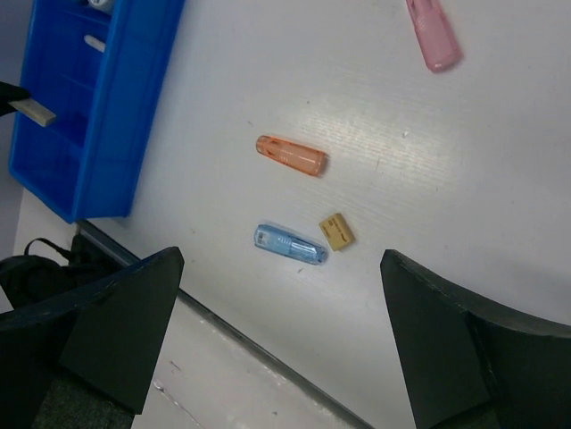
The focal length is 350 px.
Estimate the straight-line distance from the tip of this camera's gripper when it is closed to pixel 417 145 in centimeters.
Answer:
21.8

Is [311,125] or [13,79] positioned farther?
[13,79]

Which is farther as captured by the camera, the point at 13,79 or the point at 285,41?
the point at 13,79

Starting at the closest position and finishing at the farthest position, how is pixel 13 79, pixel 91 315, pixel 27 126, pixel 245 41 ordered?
pixel 91 315
pixel 245 41
pixel 27 126
pixel 13 79

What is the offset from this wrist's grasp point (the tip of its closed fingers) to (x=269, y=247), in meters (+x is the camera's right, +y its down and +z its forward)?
(-0.020, 0.019, 0.235)

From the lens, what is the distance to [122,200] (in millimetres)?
503

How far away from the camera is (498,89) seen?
0.923ft

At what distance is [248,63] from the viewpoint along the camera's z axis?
0.40m

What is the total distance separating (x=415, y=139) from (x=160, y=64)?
34.9 cm

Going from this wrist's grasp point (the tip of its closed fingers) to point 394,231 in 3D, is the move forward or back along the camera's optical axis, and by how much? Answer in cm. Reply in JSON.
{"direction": "forward", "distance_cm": 17.9}

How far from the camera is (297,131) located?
376 millimetres

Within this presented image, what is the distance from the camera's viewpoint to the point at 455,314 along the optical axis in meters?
0.08

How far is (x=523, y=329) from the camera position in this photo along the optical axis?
0.07 metres

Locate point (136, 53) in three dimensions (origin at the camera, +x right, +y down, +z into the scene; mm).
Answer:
(-195, -196, 429)

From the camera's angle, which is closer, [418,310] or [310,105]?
[418,310]

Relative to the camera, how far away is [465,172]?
0.971 feet

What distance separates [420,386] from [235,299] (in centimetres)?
34.8

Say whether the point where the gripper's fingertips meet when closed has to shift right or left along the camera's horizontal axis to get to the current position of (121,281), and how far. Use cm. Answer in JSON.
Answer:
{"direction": "left", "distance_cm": 4.5}

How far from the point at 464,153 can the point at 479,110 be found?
3.7cm

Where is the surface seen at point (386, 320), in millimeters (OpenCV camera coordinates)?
(90, 104, 336)

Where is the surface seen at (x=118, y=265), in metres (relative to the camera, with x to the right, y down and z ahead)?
(-0.267, 0.082, 0.531)

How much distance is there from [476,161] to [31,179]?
599 mm

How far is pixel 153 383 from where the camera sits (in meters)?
0.52

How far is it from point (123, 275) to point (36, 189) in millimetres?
511

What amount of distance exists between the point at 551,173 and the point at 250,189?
0.29 meters

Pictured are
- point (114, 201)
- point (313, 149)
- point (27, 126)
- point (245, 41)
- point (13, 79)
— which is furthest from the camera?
point (13, 79)

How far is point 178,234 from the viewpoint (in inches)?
18.65
